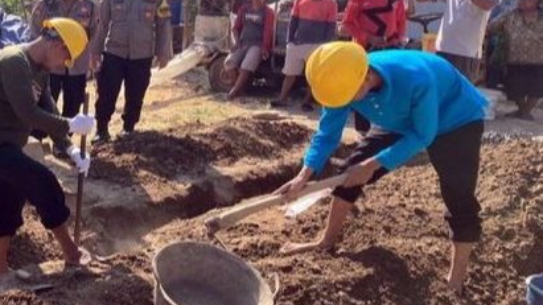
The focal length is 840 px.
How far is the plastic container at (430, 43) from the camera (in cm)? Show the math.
Edge pixels: (429, 32), (429, 52)
Actual size ≈ 24.5 cm
Size in the image = 52 − 32 = 20 px
Depth = focal length × actual size / size in the image = 840 × 24.5 / 20 = 1029.0 cm
